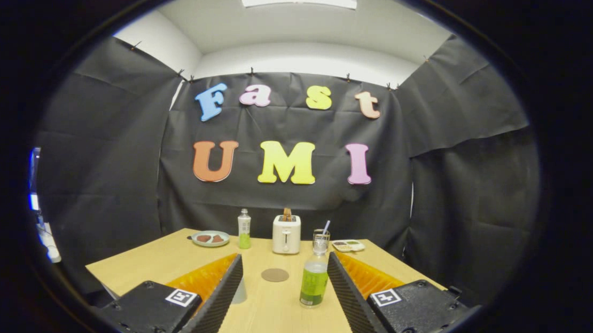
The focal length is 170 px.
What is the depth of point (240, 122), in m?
1.075
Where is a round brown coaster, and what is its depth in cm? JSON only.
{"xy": [274, 275], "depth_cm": 51.7}
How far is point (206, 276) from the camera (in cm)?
9.8
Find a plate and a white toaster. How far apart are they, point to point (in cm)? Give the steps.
Plate: at (210, 233), depth ~ 85.9 cm
White toaster: at (286, 228), depth ~ 72.3 cm
Gap in the image plane ~ 43.4 cm
Depth gap = 85.9 - 72.3 = 13.6 cm
Total distance = sqrt(gap in the image plane**2 + depth gap**2) = sqrt(43.4**2 + 13.6**2) = 45.5 cm
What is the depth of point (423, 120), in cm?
82.1
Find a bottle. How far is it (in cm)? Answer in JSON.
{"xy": [243, 219], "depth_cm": 76.7}
